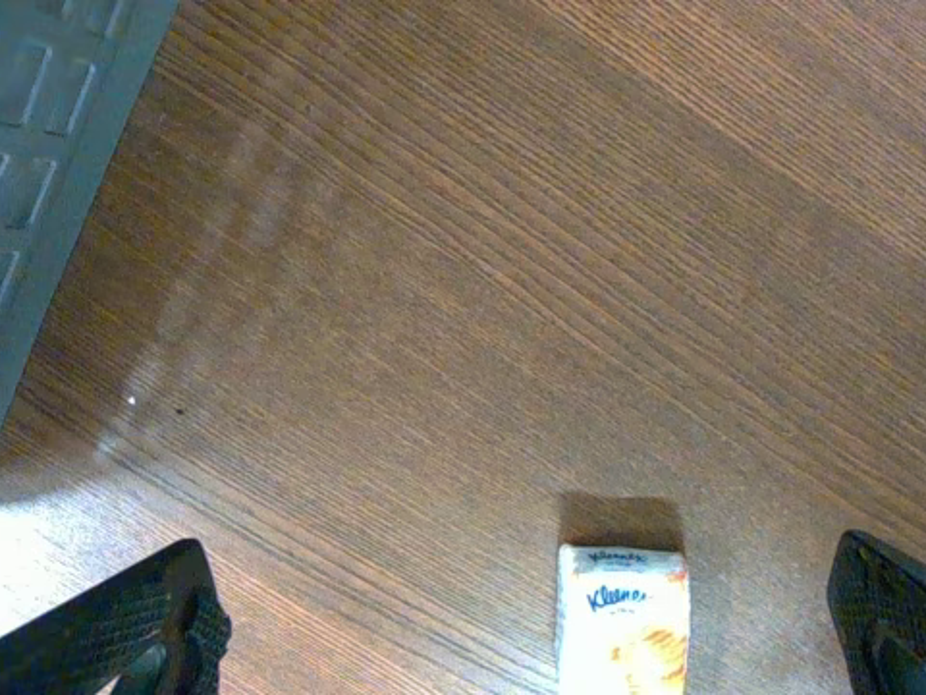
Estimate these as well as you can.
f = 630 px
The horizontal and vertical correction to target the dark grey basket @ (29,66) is 16 cm to the left and 7 cm up.
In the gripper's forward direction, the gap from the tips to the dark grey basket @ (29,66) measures 14 cm.
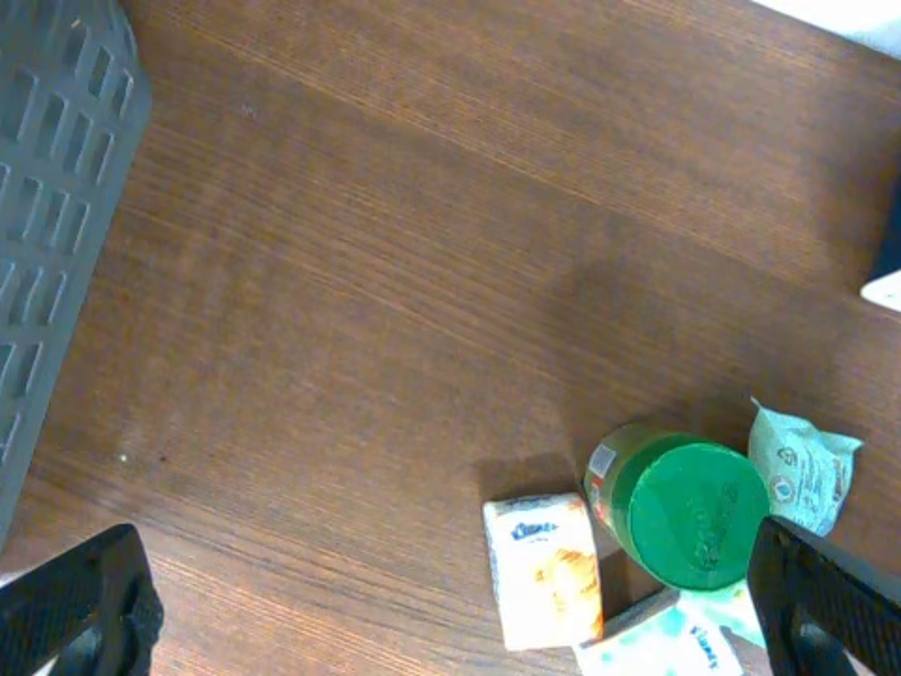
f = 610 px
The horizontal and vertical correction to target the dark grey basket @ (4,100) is 17 cm to the left and 5 cm up.
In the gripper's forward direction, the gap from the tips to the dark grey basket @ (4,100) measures 17 cm.
